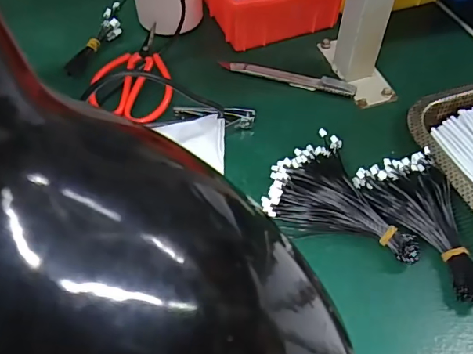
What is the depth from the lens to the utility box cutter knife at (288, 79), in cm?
45.0
